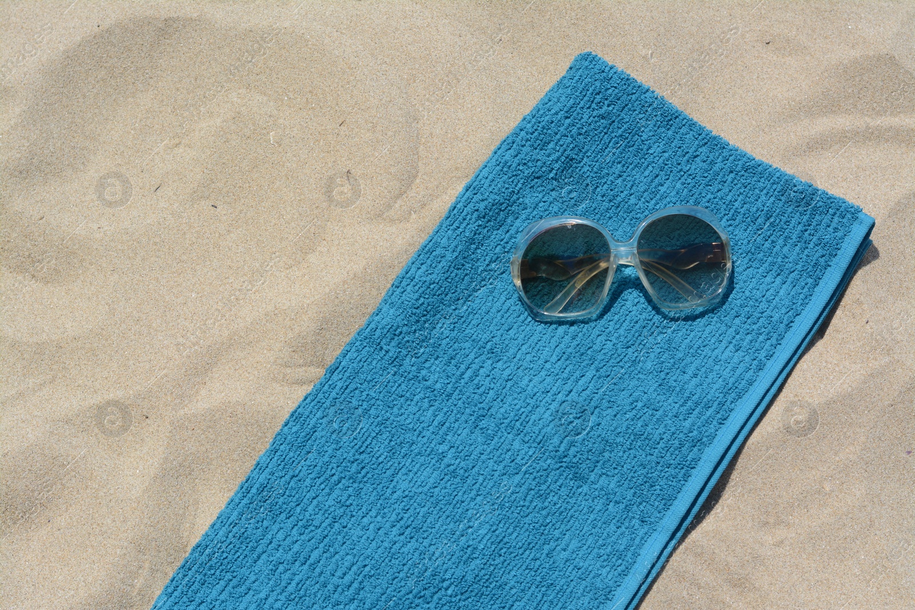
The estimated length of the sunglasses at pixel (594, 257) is 142 mm.
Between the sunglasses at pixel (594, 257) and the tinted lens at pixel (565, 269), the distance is 20 mm.
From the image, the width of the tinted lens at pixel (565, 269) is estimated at 57 mm.
